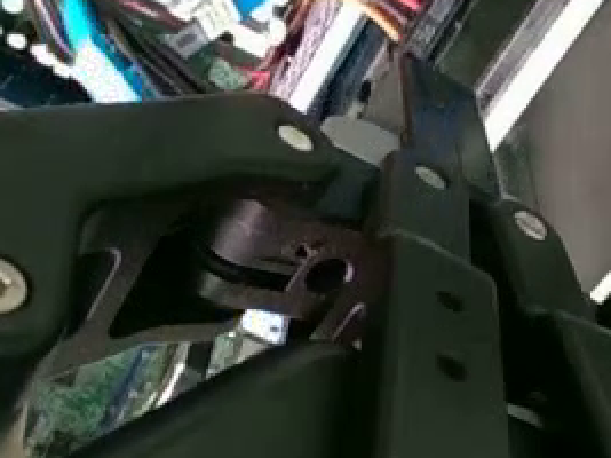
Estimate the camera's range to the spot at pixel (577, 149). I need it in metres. 0.292 m
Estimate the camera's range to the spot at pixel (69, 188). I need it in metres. 0.086 m
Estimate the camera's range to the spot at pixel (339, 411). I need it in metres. 0.084 m
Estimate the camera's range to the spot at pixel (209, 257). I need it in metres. 0.111 m
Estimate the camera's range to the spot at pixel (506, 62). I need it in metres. 0.186 m
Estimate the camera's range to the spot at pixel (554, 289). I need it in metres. 0.113 m
